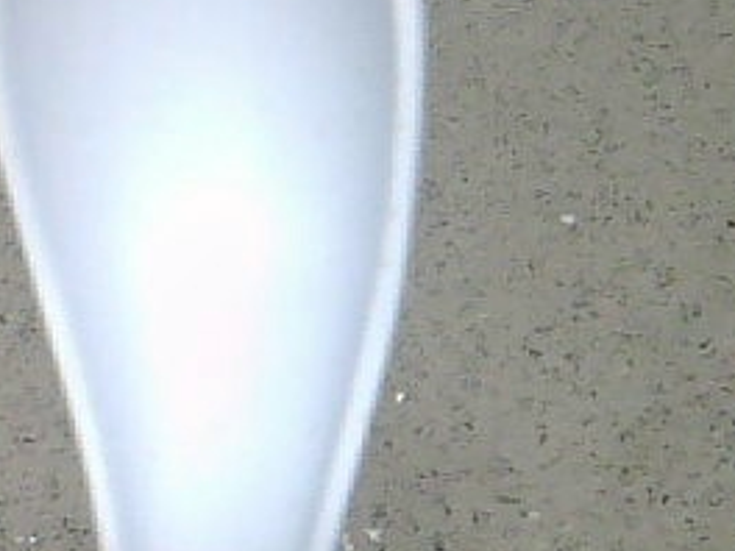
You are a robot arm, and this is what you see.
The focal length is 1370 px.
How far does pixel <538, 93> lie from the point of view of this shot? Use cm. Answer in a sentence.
The distance from the camera to pixel <538, 93> is 48.1 centimetres.
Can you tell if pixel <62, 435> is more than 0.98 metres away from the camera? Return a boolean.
False
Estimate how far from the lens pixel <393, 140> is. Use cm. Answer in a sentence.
Relative to the camera, pixel <393, 140> sits at a depth of 10.2 centimetres.
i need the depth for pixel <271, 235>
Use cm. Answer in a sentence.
The z-distance from the camera to pixel <271, 235> is 11.6 centimetres.
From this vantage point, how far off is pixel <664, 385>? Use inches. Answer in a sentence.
The z-distance from the camera to pixel <664, 385> is 16.2 inches.
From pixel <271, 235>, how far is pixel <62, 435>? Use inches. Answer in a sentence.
Measured in 3D, the distance from pixel <271, 235> to pixel <62, 435> is 11.6 inches.
